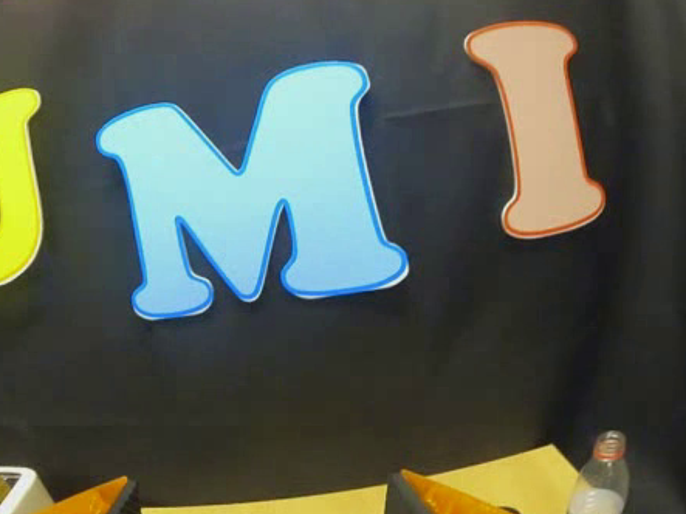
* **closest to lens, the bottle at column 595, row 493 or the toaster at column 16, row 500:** bottle
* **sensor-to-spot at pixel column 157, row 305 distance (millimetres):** 558
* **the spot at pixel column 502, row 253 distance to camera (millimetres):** 564
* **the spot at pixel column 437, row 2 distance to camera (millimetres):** 538
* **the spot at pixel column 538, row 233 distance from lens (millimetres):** 563
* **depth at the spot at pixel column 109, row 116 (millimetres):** 533
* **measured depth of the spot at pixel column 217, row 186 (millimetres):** 542
